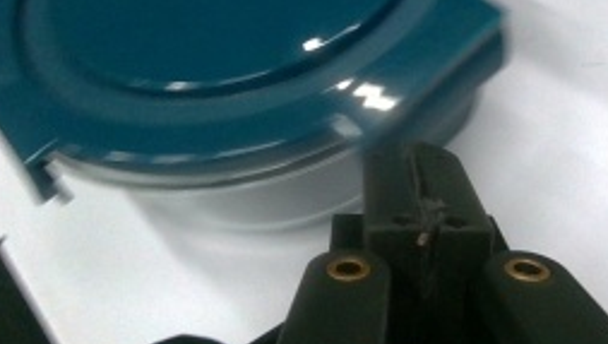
> Can you tell if pixel (236, 306) is closer to the camera than pixel (501, 313)? Answer yes or no.
no
> What's the camera depth reading for pixel (82, 325)? A rough figure will do.
approximately 17 cm
> Distance of pixel (248, 176) from the lens? A rough figure will do.
approximately 12 cm
